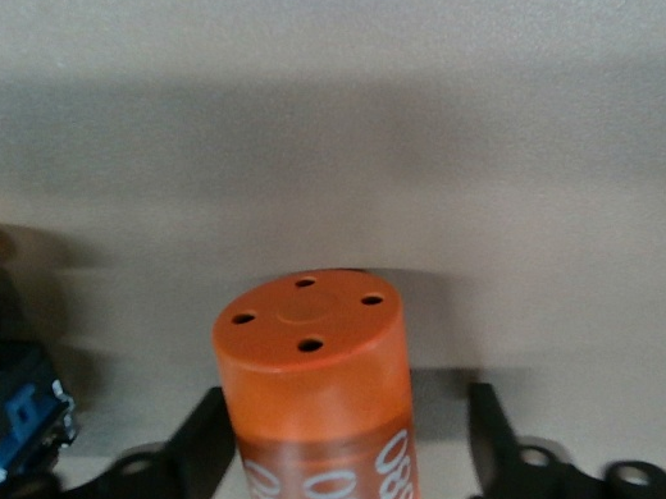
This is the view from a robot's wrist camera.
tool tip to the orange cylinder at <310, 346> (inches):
2.5
